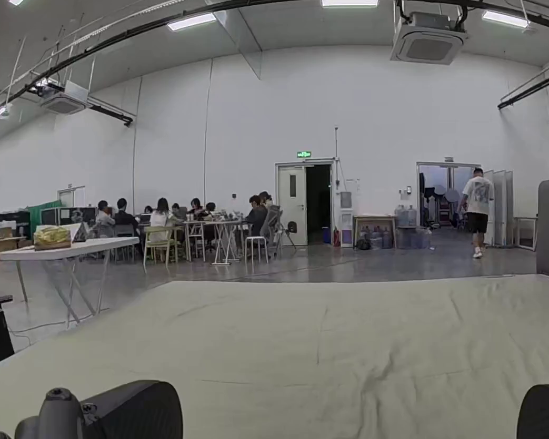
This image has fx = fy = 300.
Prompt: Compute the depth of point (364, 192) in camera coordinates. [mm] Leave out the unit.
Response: 7211

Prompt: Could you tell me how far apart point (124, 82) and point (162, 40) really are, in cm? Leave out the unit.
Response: 272.0

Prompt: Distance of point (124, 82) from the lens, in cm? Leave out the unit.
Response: 857.2

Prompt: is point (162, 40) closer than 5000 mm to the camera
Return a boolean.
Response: false

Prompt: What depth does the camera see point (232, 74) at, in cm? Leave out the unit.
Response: 785.6

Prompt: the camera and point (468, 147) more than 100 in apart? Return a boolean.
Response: true

